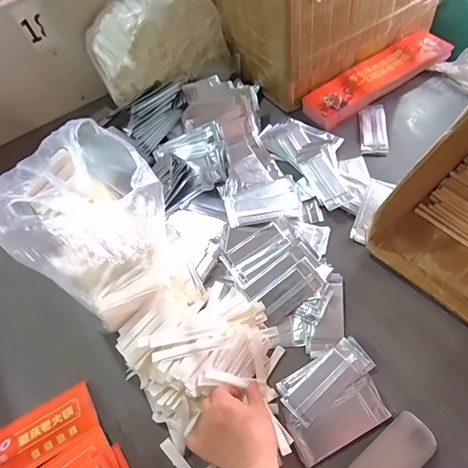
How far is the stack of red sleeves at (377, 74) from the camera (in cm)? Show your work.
Edge pixels: (309, 118), (440, 38)
True size ≈ 31.2 cm
Apparent size = sqrt((440 - 309)^2 + (118 - 38)^2) = 153 px
Focal length ≈ 350 px
Depth = focal length * true size / apparent size = 350 * 31.2 / 153 = 71.4 cm
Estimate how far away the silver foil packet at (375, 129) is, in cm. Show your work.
Edge pixels: (371, 105), (375, 156)
True size ≈ 9.8 cm
Apparent size = sqrt((375 - 371)^2 + (156 - 105)^2) = 51 px
Depth = focal length * true size / apparent size = 350 * 9.8 / 51 = 67.3 cm
